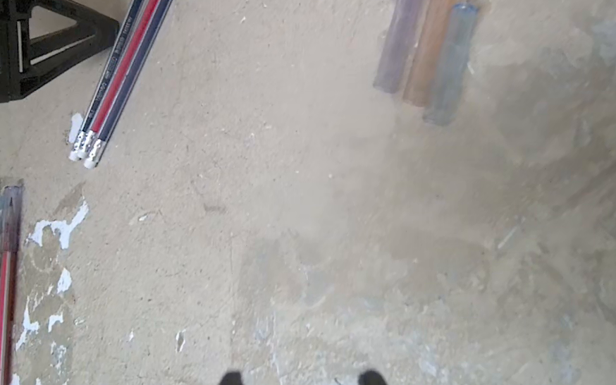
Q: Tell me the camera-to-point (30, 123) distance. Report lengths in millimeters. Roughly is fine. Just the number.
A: 369
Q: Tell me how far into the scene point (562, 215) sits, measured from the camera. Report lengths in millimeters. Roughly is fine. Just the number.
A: 167
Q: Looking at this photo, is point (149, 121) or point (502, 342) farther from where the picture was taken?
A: point (149, 121)
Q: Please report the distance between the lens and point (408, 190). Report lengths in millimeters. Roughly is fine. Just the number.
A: 197
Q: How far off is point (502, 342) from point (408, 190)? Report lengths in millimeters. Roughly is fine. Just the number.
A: 60
